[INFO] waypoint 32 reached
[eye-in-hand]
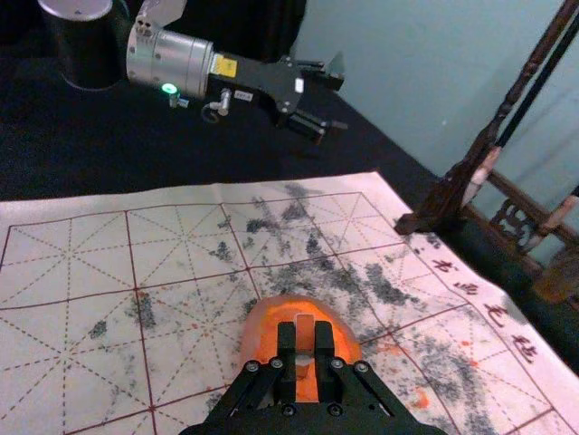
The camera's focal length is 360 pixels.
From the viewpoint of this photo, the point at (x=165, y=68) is 0.337 m away.
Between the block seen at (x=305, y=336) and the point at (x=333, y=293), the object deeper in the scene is the point at (x=333, y=293).
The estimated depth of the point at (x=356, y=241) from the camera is 0.400 m.
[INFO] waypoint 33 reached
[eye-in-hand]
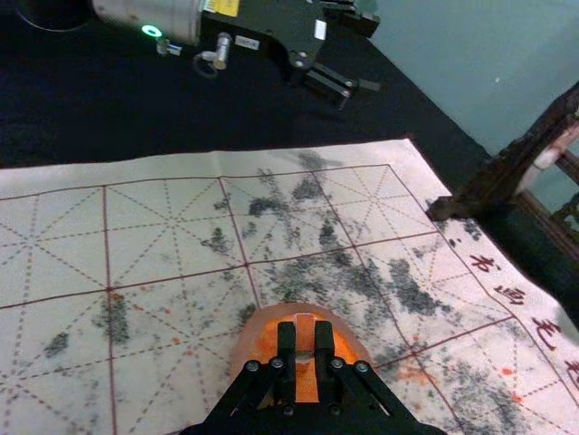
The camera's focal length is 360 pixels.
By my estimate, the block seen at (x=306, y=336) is 0.152 m from the camera.
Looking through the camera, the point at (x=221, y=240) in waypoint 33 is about 0.288 m away.
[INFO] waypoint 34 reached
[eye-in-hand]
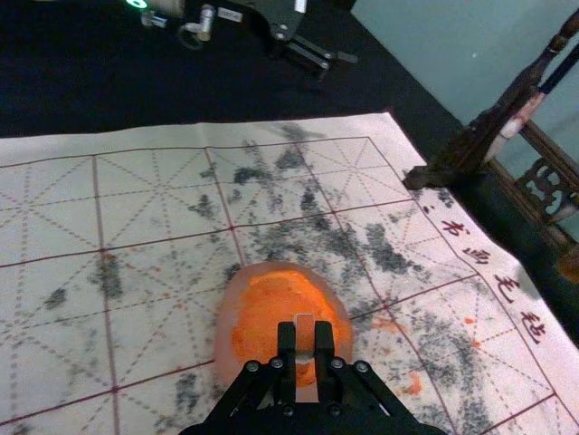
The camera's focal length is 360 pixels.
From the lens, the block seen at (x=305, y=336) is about 0.151 m away.
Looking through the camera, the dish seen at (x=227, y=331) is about 0.226 m away.
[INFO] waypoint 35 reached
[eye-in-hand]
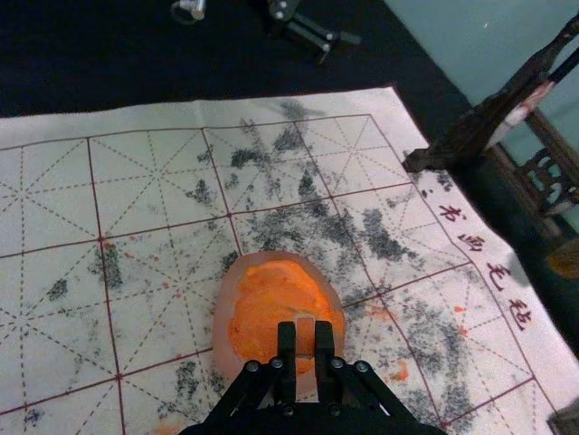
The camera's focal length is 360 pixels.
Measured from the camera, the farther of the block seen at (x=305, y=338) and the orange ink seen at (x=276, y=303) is the orange ink.
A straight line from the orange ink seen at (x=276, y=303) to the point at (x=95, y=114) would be 0.235 m long.
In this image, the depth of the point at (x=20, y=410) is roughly 0.201 m.
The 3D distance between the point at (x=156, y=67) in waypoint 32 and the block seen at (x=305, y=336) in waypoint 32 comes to 0.298 m.
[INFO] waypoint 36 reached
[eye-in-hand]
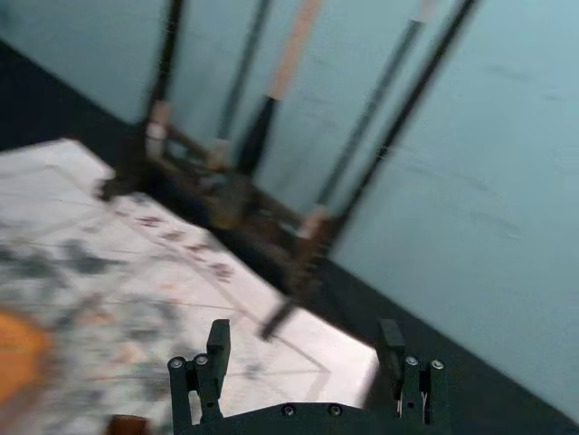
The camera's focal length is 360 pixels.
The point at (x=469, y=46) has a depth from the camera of 0.337 m.
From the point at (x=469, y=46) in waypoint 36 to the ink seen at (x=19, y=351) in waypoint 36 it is 0.450 m.
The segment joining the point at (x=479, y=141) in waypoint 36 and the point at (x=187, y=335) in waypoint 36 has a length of 0.341 m.
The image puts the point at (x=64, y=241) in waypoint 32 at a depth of 0.317 m.
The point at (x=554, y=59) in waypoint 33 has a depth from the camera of 0.385 m.
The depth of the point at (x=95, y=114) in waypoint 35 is 0.319 m.
